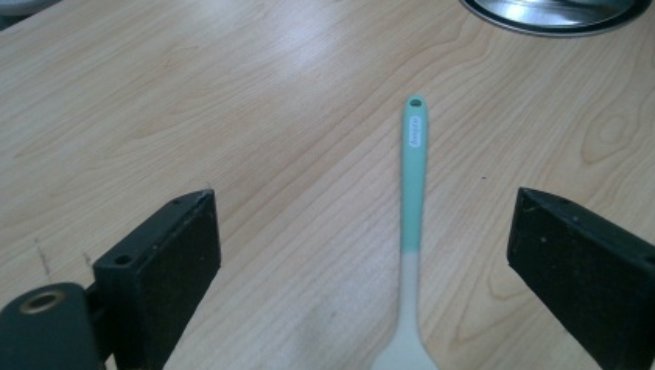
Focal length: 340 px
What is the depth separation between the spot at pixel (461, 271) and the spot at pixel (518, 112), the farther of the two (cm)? 4 centimeters
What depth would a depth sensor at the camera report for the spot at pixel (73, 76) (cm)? 28 centimeters
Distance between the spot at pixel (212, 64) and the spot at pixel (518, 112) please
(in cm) 23 centimeters
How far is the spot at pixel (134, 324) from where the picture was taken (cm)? 6 centimeters
